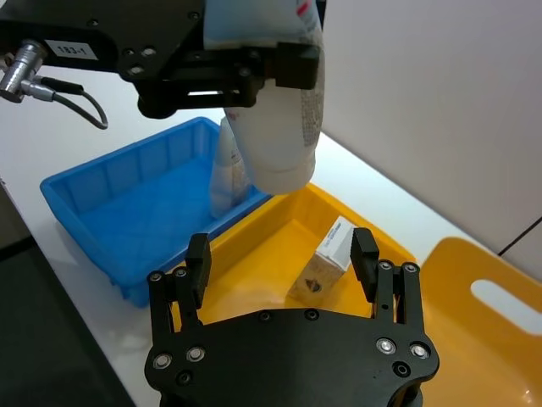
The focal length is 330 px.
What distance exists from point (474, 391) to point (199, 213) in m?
0.389

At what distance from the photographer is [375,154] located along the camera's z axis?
0.594m

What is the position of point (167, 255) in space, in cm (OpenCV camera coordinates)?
(-10.6, 5.4, 33.4)

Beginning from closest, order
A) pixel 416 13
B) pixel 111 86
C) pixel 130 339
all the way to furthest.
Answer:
1. pixel 130 339
2. pixel 416 13
3. pixel 111 86

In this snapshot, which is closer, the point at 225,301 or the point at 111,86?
the point at 225,301

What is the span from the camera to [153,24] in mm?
131

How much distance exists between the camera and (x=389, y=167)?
22.99 inches

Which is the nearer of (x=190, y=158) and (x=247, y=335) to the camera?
(x=247, y=335)

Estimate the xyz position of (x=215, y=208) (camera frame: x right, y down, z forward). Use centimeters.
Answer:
(-7.4, 0.8, 43.3)

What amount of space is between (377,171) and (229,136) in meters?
0.353

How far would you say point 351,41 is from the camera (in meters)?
0.525

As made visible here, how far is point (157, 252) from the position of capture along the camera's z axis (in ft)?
1.347

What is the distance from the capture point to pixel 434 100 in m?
0.477

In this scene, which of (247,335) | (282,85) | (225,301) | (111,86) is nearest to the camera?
(247,335)

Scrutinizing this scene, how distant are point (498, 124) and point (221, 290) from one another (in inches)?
16.30

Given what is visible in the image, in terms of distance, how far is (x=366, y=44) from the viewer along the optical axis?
20.09 inches

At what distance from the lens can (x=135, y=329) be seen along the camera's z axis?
1.143 ft

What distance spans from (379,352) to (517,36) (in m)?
0.439

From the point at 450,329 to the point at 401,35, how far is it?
1.308ft

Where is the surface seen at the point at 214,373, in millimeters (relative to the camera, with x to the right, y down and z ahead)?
(-18, 52, 100)

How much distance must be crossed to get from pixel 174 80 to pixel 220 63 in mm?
19

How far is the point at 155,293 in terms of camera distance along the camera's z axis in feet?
0.460

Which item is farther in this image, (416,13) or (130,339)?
(416,13)
